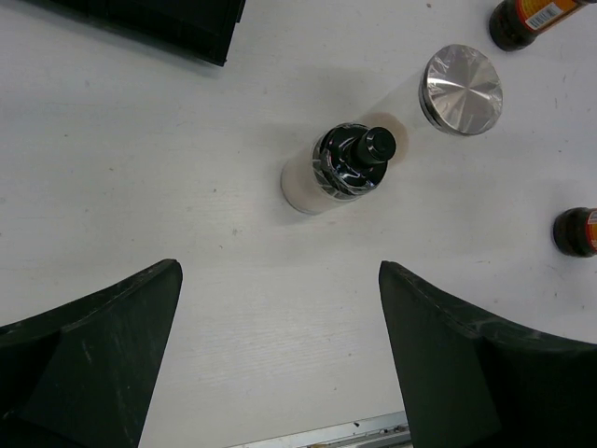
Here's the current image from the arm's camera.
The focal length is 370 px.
Which way is the shaker at (341, 168), left or right of the gripper jaws? Answer: Right, judging by the image.
please estimate depth for the shaker at (341, 168)
Give it in mm. Answer: About 274 mm.
